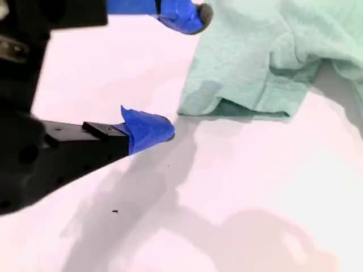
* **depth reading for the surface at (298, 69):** 155 mm
